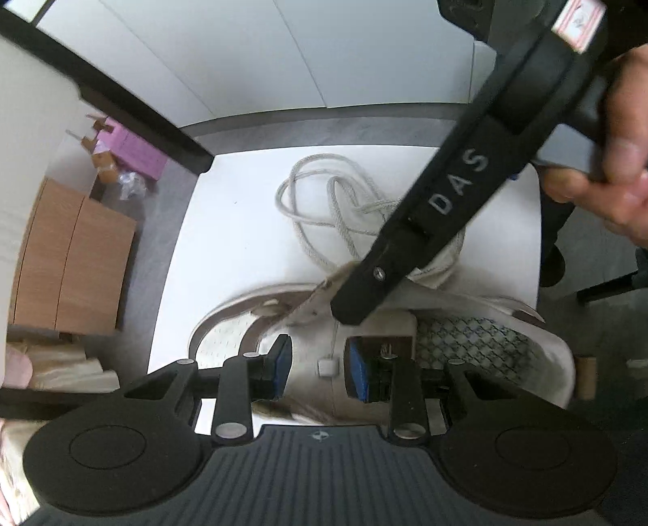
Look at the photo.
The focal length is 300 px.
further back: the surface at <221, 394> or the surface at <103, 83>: the surface at <103, 83>
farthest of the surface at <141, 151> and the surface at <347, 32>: the surface at <141, 151>
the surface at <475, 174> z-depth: 7.8 cm
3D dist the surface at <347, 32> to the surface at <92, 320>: 102.3 cm
